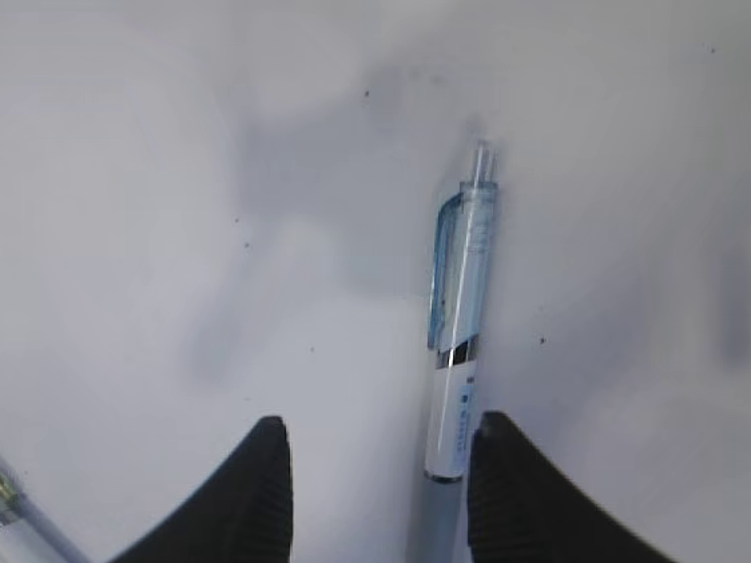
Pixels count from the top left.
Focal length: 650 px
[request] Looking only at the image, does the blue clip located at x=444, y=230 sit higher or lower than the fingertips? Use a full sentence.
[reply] The blue clip located at x=444, y=230 is higher in the image.
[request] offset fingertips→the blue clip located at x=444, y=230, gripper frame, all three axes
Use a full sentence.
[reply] To bring the fingertips to the blue clip located at x=444, y=230, the gripper must move 2.1 cm right, 1.3 cm up and 7.7 cm forward.
